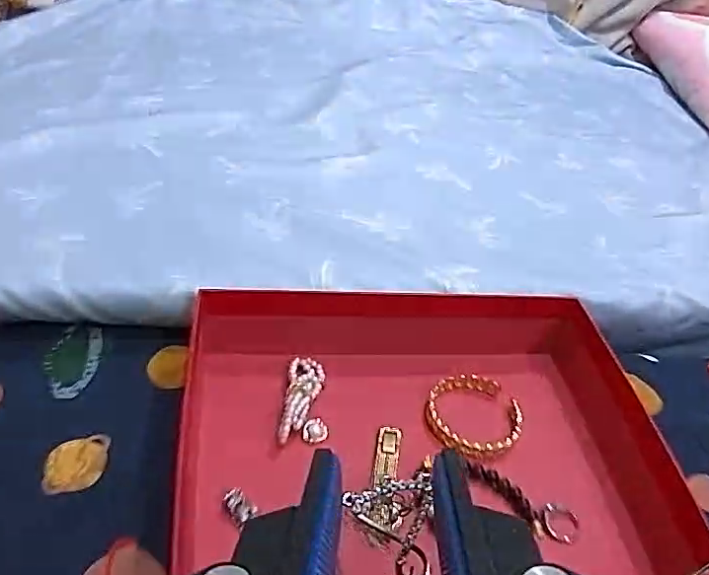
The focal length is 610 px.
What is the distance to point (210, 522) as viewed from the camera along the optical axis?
0.890 feet

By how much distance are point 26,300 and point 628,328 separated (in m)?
0.42

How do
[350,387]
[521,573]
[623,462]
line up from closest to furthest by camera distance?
[521,573]
[623,462]
[350,387]

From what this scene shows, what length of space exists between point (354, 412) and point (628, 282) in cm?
24.1

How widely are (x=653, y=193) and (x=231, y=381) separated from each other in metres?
0.48

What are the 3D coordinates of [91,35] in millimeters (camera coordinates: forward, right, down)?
(727, -363, -347)

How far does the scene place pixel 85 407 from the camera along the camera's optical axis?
0.32 m

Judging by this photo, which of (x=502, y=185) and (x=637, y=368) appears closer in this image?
(x=637, y=368)

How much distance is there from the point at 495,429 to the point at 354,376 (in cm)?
9.0

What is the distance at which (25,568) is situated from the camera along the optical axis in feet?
0.77

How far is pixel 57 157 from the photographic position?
453mm

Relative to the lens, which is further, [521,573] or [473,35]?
[473,35]

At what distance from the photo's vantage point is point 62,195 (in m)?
0.41

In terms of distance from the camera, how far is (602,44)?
41.39 inches

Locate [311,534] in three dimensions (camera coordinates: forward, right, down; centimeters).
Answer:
(9.2, -0.7, 4.0)

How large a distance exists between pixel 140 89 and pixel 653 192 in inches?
21.79

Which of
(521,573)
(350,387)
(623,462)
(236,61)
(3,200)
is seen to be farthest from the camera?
(236,61)

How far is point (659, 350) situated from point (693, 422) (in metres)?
0.08

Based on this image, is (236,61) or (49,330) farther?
(236,61)

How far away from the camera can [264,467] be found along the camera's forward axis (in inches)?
11.93

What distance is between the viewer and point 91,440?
301 millimetres

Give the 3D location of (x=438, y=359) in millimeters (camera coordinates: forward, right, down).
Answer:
(383, 54, 46)

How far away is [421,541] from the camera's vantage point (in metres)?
0.28
